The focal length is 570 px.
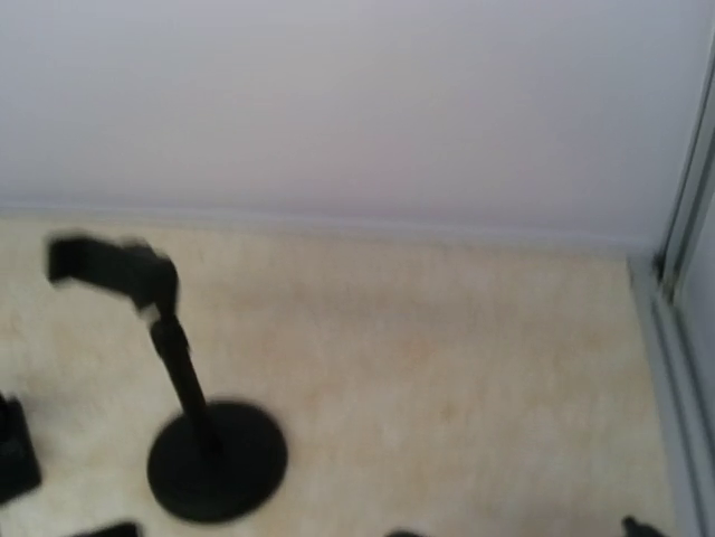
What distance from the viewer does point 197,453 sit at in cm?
42.5

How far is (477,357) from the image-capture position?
20.06 inches

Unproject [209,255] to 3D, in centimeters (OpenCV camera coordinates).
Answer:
(-16.8, -1.6, 66.1)

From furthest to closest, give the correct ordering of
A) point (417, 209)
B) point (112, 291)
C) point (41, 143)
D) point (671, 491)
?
point (41, 143) > point (417, 209) > point (671, 491) > point (112, 291)

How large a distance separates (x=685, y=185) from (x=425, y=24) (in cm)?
32.4

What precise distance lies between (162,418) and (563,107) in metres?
0.487

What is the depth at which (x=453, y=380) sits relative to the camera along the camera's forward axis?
491 mm

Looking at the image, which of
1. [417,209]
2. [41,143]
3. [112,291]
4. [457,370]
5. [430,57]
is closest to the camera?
[112,291]

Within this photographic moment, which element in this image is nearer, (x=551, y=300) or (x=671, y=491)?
(x=671, y=491)

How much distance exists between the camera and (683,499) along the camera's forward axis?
0.383 meters

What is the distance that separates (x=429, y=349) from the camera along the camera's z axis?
20.53 inches

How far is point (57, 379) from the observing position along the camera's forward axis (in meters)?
0.515

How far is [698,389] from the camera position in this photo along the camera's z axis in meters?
0.486

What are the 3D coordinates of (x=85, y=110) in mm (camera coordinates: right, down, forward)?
(-340, -202, 673)

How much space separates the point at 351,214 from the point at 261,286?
14.9 centimetres

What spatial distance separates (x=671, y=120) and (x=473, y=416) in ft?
1.194

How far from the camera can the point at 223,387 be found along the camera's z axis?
19.67 inches

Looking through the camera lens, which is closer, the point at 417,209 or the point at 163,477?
the point at 163,477

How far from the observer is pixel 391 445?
0.442 metres

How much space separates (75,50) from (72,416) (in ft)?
1.412

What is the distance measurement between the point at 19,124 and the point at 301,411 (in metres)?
0.574

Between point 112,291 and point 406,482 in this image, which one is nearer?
point 112,291

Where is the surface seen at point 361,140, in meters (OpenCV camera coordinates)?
(0.010, -0.142, 0.622)
